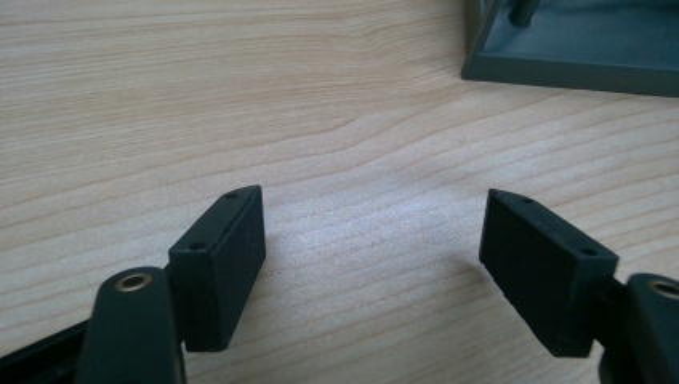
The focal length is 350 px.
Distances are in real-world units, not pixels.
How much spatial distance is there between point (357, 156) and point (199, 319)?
3.19 inches

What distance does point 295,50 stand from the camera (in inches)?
6.11

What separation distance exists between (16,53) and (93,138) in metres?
0.061

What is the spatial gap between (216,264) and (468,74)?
0.432 feet

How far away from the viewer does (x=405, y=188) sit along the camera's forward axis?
0.124m

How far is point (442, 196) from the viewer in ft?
0.404

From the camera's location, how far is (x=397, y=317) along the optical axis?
0.336 feet

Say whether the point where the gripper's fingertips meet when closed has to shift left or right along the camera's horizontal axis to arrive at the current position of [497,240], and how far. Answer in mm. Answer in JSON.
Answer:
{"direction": "right", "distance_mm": 30}

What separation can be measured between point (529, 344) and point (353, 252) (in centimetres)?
5.8

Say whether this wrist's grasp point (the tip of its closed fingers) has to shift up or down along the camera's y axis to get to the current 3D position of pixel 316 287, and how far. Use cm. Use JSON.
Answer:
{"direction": "down", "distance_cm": 2.1}

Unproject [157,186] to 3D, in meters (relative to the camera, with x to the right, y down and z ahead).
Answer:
(-0.062, -0.002, 0.119)

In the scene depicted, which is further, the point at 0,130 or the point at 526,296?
the point at 0,130

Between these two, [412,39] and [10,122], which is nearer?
[10,122]

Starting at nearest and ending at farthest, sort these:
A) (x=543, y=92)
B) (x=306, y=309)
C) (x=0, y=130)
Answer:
(x=306, y=309) < (x=0, y=130) < (x=543, y=92)

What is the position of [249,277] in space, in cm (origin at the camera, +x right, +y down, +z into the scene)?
(-2.1, 2.0, 8.1)

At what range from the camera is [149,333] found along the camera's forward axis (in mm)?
50

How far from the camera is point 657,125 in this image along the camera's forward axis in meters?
0.143

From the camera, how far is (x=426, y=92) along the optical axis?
5.78 inches

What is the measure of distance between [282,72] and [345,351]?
0.366 feet

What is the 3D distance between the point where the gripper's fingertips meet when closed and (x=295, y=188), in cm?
2.8

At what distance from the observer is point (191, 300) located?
2.54 inches

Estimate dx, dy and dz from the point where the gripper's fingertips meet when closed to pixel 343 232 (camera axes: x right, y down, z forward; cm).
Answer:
(-0.8, 0.6, 0.1)

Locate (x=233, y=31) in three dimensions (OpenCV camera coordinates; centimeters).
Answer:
(-4.9, -7.4, 16.0)

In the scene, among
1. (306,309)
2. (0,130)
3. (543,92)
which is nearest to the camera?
(306,309)

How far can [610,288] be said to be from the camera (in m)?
0.063

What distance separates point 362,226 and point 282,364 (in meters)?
0.048

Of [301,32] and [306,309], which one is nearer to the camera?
[306,309]
